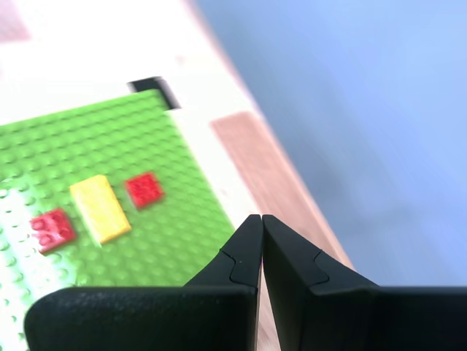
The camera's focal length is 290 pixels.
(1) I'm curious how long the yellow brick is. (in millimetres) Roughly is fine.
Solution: Approx. 67 mm.
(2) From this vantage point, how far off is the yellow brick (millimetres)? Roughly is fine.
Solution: Approx. 300 mm.
